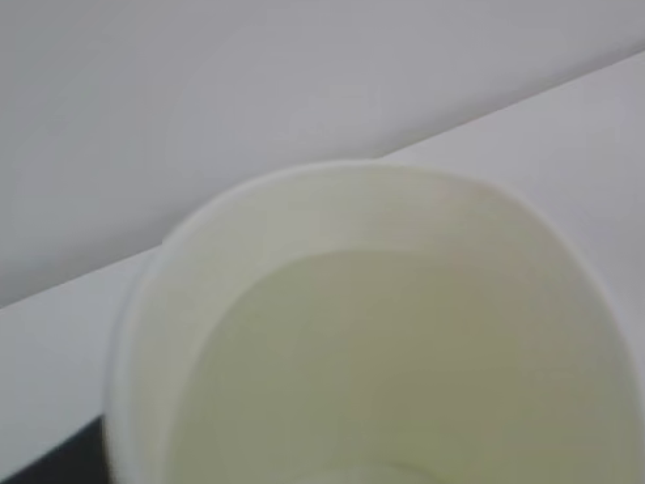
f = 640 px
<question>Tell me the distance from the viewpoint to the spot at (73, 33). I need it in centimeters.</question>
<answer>Roughly 30.8cm.</answer>
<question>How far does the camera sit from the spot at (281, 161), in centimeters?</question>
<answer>Depth: 45.1cm.</answer>
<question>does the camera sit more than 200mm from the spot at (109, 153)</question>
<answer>Yes</answer>
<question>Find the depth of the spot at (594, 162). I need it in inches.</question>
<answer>That's 19.7in.</answer>
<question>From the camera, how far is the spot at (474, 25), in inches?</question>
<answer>I'd say 19.5in.</answer>
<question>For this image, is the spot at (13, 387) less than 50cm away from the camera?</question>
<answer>Yes</answer>
